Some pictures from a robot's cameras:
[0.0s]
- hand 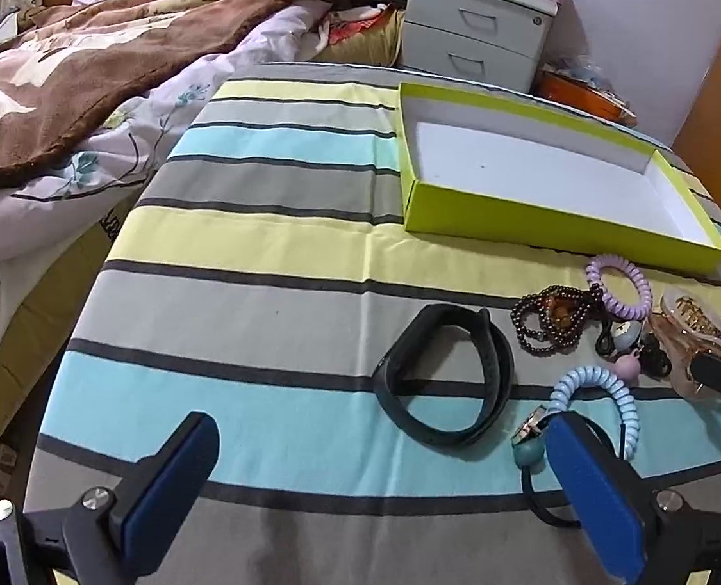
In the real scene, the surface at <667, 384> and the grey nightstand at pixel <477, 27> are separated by 101.3 cm, point to point.
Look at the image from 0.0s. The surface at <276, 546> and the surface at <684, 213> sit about 40.2 cm from each other.
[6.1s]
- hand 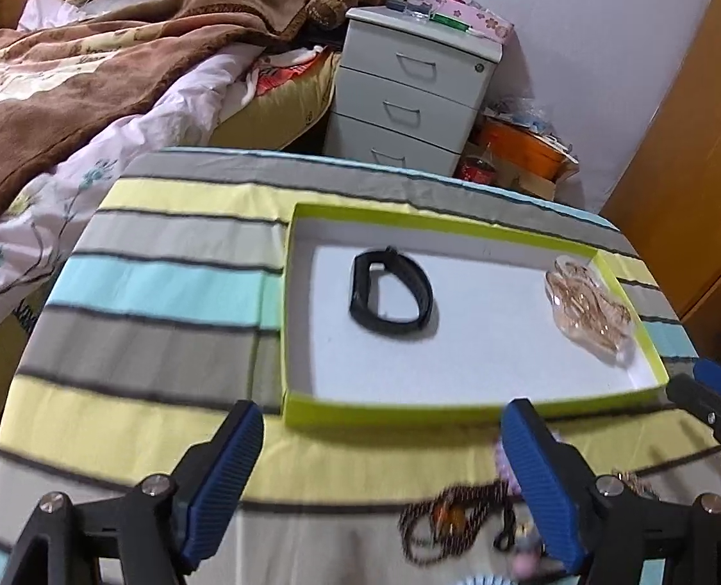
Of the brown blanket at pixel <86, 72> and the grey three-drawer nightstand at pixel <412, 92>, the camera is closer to the brown blanket.
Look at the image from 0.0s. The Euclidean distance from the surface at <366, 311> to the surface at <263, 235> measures 7.4 cm.
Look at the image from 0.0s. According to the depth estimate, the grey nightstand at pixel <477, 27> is 83.7 cm from the camera.
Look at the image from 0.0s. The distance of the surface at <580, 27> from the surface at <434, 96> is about 126.8 cm.
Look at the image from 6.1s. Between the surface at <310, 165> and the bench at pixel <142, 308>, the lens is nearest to the bench at pixel <142, 308>.
